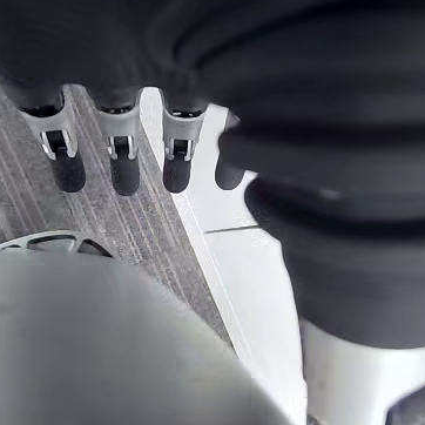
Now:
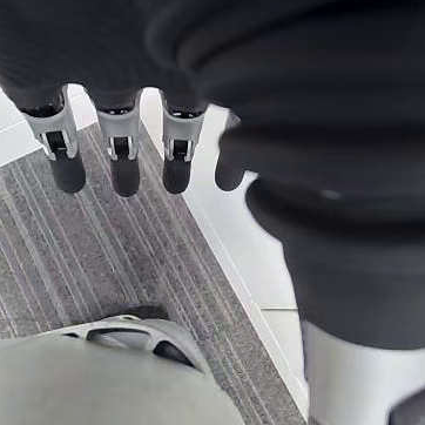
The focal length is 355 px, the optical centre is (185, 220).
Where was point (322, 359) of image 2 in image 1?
on the gripper
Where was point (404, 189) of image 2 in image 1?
on the gripper
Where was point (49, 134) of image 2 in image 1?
on the gripper
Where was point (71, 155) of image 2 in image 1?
on the gripper
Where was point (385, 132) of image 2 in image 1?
on the gripper
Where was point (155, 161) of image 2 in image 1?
hidden
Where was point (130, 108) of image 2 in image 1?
on the gripper
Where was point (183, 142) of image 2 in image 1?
on the gripper
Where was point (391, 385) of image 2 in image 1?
on the gripper
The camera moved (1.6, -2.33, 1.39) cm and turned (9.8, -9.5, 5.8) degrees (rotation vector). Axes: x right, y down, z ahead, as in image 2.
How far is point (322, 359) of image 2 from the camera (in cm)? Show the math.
In image 1: it moves with the camera, so can't triangulate
Estimated depth ~ 7.0 cm
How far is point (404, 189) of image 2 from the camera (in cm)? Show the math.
In image 1: it moves with the camera, so can't triangulate
Estimated depth ~ 4.9 cm
